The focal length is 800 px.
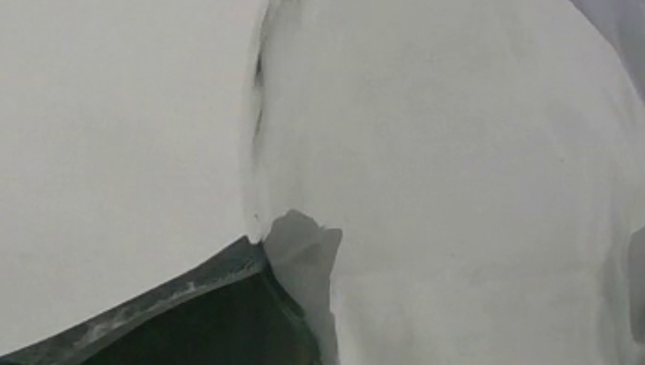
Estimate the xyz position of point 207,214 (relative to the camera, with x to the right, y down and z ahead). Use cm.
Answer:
(-4.7, 1.3, 36.2)

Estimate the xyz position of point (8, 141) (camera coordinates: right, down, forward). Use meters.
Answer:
(-0.139, -0.020, 0.400)

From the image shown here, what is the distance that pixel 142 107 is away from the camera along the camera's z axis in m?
0.40

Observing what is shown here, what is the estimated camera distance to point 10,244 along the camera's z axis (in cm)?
36.6

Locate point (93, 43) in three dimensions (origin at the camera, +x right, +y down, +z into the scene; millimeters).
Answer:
(-112, -71, 432)

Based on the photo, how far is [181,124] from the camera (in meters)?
0.39

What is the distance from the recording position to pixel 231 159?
37.9cm

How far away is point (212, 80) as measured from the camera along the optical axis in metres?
0.41

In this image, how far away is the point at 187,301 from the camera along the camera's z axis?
0.348 ft

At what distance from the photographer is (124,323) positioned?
100 mm

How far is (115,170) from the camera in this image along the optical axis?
1.253 ft

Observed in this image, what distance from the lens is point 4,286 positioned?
0.35 meters
